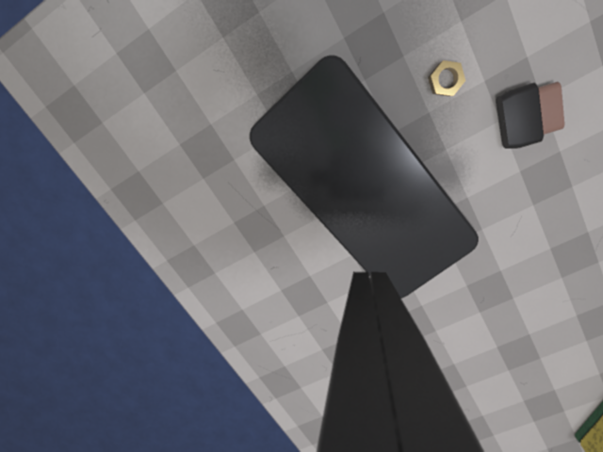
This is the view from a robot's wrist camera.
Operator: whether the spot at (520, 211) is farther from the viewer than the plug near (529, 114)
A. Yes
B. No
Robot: A
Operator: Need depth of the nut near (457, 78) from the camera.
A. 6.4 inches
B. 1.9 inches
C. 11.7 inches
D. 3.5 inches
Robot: A
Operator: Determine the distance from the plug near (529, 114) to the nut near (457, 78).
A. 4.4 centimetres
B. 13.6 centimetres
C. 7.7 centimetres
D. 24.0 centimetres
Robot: A
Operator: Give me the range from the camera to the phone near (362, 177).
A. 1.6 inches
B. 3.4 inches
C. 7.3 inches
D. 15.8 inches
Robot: C
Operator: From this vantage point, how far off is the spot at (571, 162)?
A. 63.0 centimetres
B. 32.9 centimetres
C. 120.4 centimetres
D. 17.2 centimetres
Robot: D
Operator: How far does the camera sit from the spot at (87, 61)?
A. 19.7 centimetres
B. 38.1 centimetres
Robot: A
